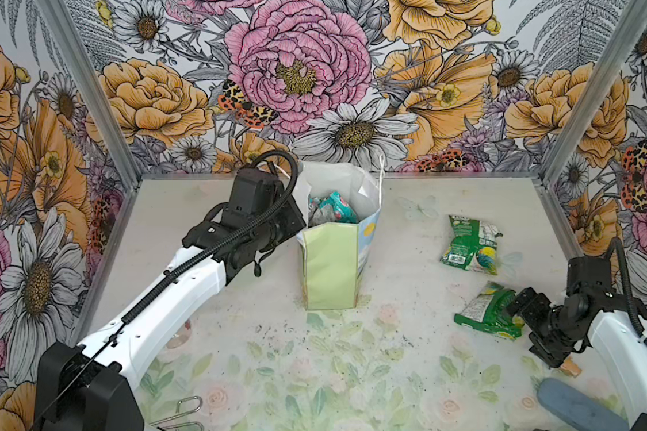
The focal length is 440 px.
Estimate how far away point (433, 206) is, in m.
1.182
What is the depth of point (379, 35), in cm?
96.9
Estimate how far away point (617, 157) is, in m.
0.999
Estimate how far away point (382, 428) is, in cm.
81.5
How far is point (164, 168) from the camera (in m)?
1.258
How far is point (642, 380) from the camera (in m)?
0.477
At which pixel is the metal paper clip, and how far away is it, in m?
(167, 421), 0.828 m
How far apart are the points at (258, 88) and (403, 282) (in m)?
0.581
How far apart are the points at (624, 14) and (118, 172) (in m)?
1.277
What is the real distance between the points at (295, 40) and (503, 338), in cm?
77.7
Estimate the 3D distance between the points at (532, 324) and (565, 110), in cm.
63.7
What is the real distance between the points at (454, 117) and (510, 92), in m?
0.141
